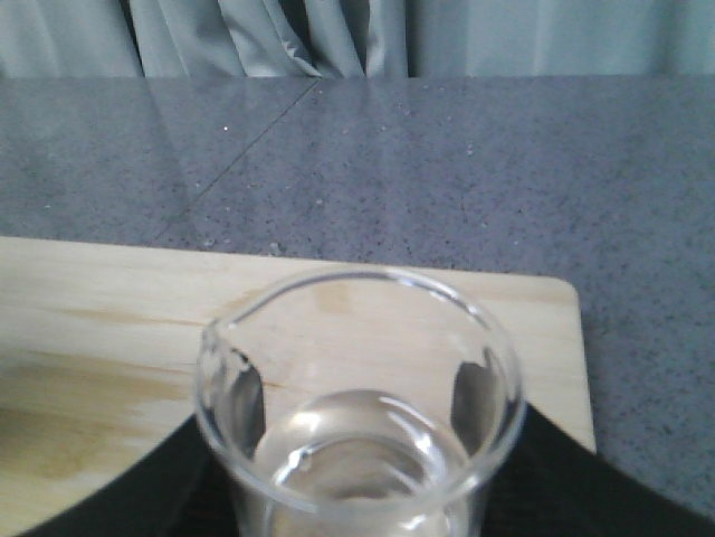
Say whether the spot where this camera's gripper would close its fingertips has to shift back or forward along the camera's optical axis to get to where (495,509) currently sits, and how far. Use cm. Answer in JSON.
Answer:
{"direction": "back", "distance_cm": 2.5}

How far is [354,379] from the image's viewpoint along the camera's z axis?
4.46 inches

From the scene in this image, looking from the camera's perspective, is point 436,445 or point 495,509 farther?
point 436,445

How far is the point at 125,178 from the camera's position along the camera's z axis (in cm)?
37.3

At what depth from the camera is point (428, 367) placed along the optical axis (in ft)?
0.35

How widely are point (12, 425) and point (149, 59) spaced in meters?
0.49

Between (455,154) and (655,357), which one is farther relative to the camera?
(455,154)

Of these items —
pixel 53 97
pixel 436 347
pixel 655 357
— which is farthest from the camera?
pixel 53 97

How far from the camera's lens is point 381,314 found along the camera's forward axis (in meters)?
0.10

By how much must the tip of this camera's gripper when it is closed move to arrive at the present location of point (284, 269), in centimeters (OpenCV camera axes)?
(-3.4, -2.6, 11.9)

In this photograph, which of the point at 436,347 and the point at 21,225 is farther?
the point at 21,225

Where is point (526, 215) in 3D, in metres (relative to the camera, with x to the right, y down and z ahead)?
(0.088, -0.022, 0.292)

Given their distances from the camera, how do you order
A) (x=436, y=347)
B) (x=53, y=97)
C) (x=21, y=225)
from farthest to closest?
1. (x=53, y=97)
2. (x=21, y=225)
3. (x=436, y=347)

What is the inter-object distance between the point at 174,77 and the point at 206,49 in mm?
50

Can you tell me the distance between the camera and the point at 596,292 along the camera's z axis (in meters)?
0.23

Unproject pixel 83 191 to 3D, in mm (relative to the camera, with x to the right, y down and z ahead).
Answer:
(-182, -42, 361)

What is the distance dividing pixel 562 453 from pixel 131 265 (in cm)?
21.4

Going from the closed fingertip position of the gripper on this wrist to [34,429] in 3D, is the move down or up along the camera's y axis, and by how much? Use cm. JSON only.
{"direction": "down", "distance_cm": 2.2}

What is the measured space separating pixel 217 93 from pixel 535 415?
48.8cm

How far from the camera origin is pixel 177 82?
0.56m

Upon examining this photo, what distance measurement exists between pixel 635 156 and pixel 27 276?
33.7cm

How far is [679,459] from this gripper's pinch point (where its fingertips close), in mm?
112

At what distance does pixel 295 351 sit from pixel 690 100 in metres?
0.41

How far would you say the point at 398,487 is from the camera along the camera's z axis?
0.12m

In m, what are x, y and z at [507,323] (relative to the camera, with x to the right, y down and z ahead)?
(0.052, 0.024, 0.196)

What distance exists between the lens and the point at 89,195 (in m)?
0.35

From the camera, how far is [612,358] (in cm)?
20.3
